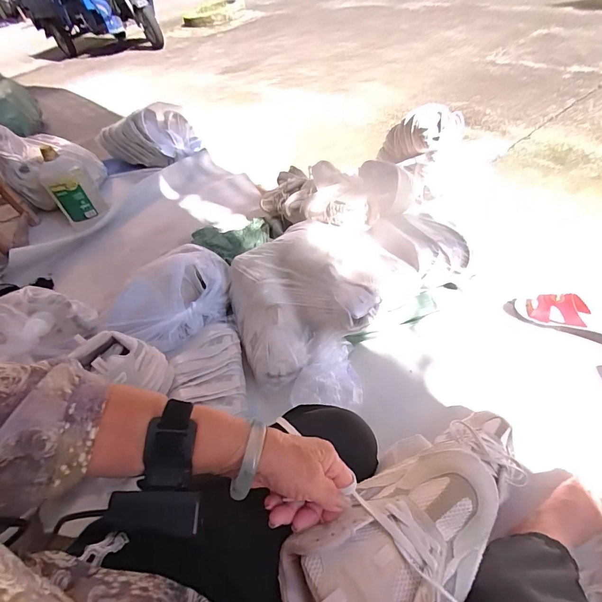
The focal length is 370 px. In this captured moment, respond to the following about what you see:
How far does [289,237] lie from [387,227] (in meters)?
0.28

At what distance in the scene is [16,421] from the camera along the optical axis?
250 mm

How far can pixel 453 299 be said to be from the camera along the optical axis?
1.02 meters

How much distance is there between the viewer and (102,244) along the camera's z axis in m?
1.52

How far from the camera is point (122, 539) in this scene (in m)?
0.34

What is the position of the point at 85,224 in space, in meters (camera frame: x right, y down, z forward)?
(-0.939, -0.331, 1.609)

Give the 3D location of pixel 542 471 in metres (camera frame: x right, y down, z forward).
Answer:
(0.465, 0.329, 0.713)

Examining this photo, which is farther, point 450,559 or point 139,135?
point 139,135

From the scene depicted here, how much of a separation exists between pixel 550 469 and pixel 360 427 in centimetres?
50.9

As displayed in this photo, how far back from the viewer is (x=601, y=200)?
1316mm

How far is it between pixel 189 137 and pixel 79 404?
1.93m

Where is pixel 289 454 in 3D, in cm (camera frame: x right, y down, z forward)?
(-0.9, 12.7, 30.4)

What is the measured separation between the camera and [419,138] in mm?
1144

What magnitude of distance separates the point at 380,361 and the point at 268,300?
0.32m

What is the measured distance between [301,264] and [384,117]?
1472mm

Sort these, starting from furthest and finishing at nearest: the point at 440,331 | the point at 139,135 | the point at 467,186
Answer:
the point at 139,135, the point at 467,186, the point at 440,331

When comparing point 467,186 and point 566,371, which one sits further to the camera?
point 467,186

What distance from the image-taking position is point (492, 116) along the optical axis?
192.2 centimetres

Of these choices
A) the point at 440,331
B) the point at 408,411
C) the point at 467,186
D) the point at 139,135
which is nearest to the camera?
the point at 408,411

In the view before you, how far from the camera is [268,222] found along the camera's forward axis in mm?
1338

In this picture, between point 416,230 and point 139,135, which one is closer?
point 416,230

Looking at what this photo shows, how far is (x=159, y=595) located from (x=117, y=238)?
1.49 meters

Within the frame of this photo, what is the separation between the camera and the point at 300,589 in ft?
1.03
